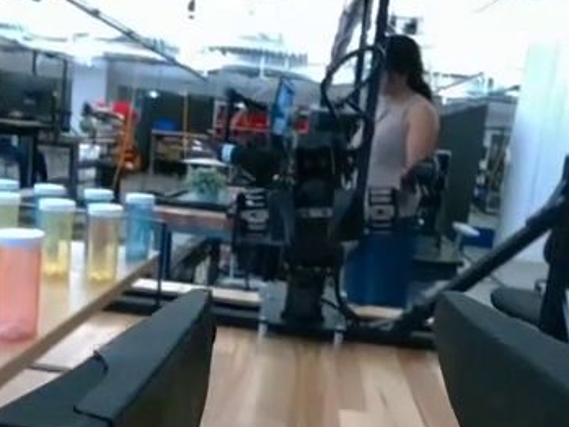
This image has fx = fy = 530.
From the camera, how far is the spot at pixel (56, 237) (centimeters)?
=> around 42.1 cm
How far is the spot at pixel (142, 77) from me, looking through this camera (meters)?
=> around 4.921 m
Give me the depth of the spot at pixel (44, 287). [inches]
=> around 15.5 in
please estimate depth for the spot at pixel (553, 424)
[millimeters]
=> around 69 mm
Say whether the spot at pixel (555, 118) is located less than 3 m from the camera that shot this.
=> no
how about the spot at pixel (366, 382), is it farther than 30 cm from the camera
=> yes
